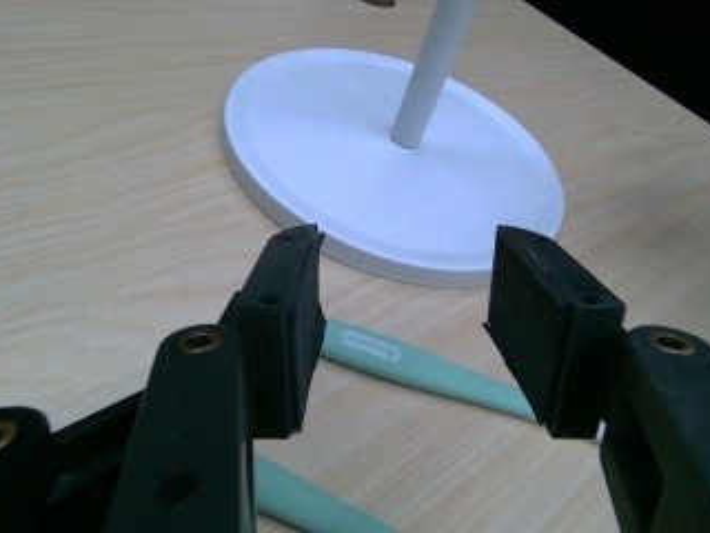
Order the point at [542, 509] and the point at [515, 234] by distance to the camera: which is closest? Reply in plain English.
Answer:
Pretty sure it's the point at [515, 234].
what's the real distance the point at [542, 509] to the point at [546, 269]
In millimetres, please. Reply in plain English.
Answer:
The distance is about 123 mm.
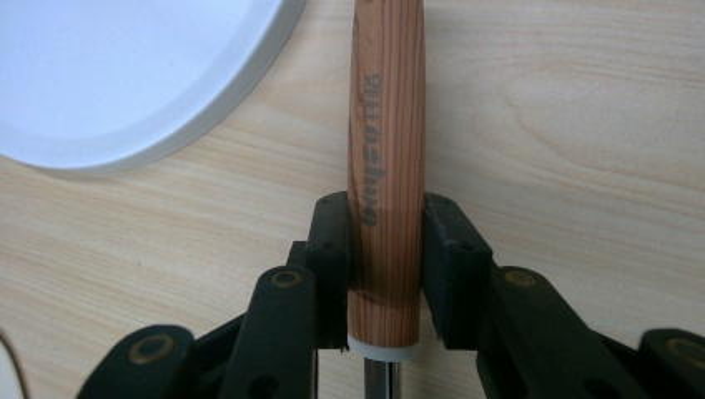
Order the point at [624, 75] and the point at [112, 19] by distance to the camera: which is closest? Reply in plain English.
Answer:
Pretty sure it's the point at [624, 75].
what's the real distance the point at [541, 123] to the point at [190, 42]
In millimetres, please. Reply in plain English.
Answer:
The distance is about 128 mm.
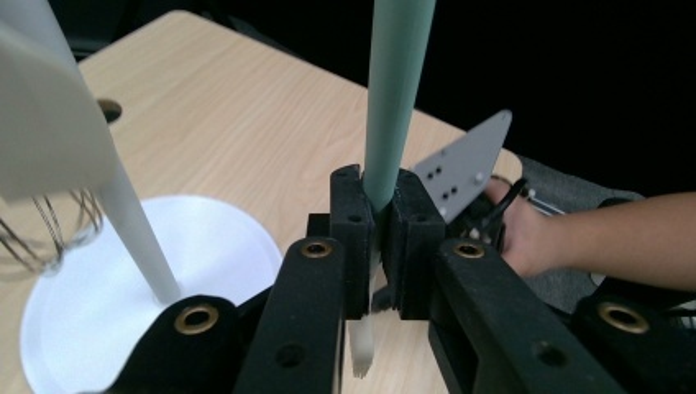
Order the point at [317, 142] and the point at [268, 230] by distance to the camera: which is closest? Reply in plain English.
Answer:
Pretty sure it's the point at [268, 230].
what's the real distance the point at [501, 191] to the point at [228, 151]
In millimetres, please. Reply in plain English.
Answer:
The distance is about 304 mm.
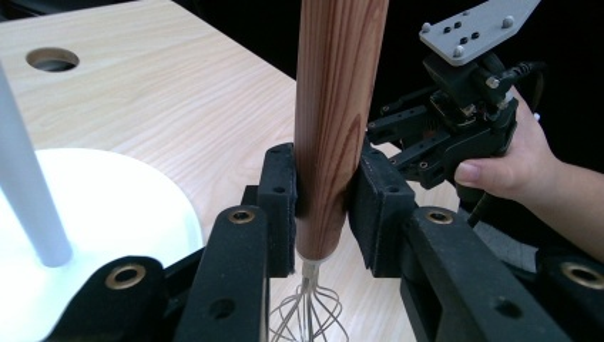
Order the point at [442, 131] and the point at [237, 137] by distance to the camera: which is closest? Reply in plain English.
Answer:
Pretty sure it's the point at [442, 131].
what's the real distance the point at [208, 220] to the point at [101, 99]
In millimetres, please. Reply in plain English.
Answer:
The distance is about 193 mm.
